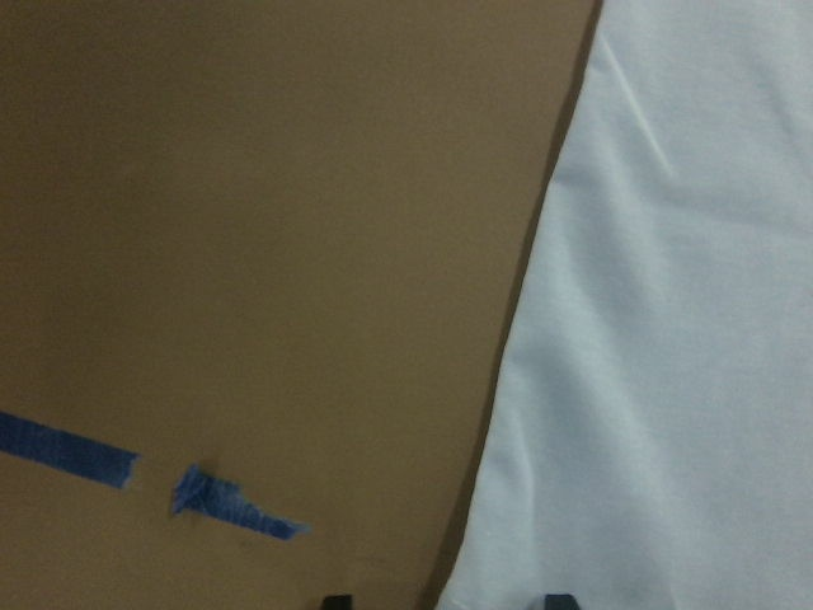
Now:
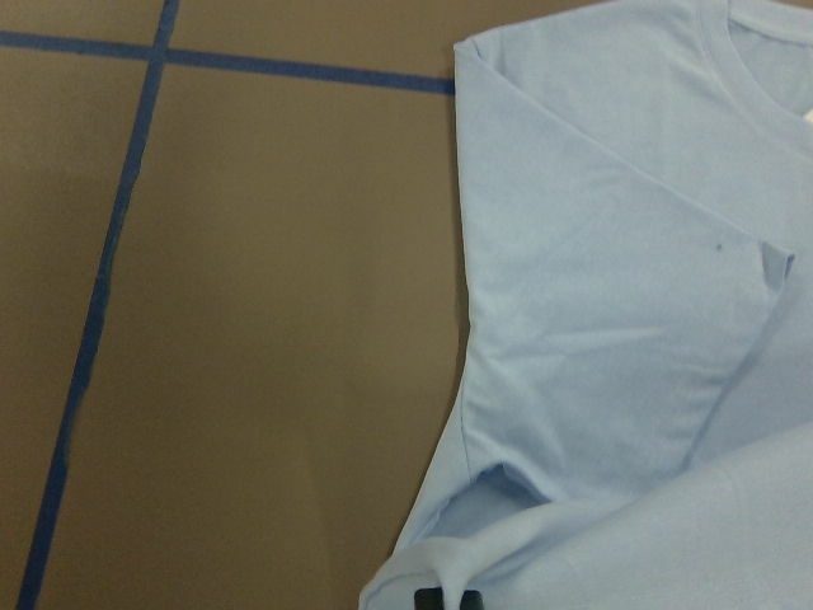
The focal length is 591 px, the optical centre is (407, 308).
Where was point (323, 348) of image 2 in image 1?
out of view
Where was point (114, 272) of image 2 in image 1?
out of view
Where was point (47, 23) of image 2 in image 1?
out of view
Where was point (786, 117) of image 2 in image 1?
out of view
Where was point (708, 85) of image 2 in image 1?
out of view
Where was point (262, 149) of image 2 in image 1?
out of view
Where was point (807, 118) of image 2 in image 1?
out of view
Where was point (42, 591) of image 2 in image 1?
out of view
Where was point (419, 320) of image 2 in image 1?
out of view
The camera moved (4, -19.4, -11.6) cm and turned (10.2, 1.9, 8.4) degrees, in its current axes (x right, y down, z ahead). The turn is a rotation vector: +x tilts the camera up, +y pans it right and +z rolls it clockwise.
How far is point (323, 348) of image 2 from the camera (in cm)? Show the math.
In image 1: out of view, so can't triangulate
Depth by eye ≈ 31.5 cm
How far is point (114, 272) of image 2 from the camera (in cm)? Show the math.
In image 1: out of view, so can't triangulate
Depth by eye ≈ 32.6 cm
